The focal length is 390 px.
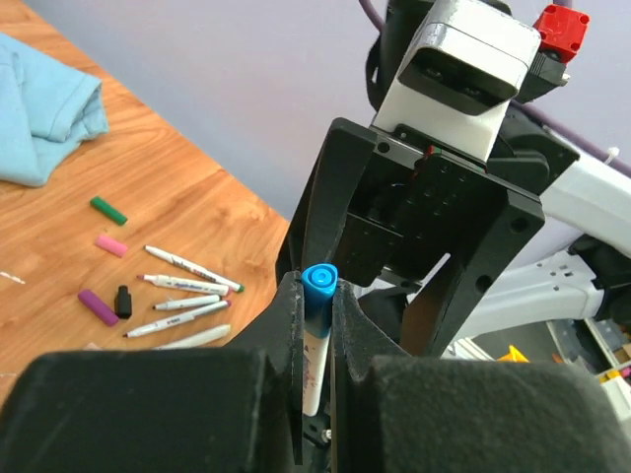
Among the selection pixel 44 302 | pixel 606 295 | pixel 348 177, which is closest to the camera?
pixel 348 177

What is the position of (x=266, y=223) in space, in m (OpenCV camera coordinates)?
(-0.091, -0.028, 0.638)

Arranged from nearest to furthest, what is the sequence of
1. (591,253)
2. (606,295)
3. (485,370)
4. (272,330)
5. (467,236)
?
1. (485,370)
2. (272,330)
3. (467,236)
4. (606,295)
5. (591,253)

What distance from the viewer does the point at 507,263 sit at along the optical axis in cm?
18.3

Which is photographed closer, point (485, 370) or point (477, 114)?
point (485, 370)

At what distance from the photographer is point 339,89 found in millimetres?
622

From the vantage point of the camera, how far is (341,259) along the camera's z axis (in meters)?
0.222

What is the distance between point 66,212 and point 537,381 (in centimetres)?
47.6

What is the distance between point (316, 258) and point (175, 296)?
0.303 meters

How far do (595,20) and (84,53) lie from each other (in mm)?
764

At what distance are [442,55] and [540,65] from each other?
0.039 meters

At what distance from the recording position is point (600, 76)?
1.799 ft

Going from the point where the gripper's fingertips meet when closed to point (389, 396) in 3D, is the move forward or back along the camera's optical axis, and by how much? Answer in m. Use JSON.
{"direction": "back", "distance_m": 0.111}

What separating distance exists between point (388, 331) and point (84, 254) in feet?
1.064

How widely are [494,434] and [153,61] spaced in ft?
2.497

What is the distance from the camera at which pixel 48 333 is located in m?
0.321

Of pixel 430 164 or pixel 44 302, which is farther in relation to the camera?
pixel 44 302

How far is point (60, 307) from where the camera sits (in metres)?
0.340

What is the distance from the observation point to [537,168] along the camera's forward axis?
0.241 metres

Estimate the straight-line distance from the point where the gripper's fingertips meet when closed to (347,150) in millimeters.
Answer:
61

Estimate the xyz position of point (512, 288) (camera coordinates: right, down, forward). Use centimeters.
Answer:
(20.1, 5.1, 40.4)

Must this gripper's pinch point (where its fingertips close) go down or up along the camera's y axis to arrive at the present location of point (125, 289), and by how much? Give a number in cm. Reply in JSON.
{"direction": "down", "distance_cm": 3.1}

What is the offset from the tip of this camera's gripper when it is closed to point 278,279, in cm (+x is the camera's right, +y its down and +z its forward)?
(-2.4, 0.4, 7.2)

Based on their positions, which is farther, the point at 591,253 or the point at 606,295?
the point at 591,253

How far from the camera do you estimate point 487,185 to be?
18.0 centimetres

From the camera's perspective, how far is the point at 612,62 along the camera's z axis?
1.765ft

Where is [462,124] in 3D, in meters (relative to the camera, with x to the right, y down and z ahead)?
(0.066, -0.054, 0.178)
